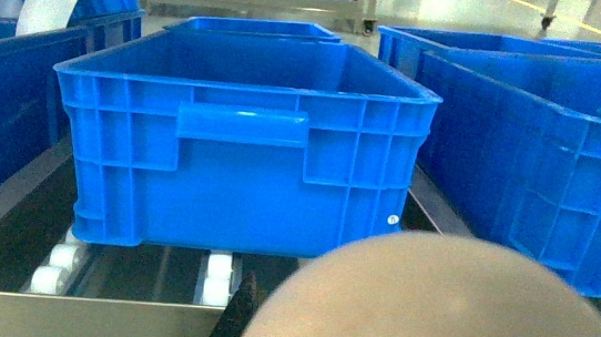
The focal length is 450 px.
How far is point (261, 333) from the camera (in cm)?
7.9
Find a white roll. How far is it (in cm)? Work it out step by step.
Position in the image: (50, 278)
Opposite edges: (33, 278), (66, 282)
Apparent size = sqrt((66 - 33)^2 + (282 - 278)^2) = 33 px
Actual size ≈ 2.7 cm
Distance from the camera = focal length * actual size / apparent size = 450 * 2.7 / 33 = 36.8 cm
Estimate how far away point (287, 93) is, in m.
0.349
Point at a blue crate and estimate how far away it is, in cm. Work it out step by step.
Position in the image: (242, 143)
Opposite edges: (72, 132), (415, 155)
Apparent size = sqrt((415 - 72)^2 + (155 - 132)^2) = 344 px
Actual size ≈ 29.3 cm
Distance from the camera = focal length * actual size / apparent size = 450 * 29.3 / 344 = 38.3 cm
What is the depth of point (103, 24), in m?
0.811
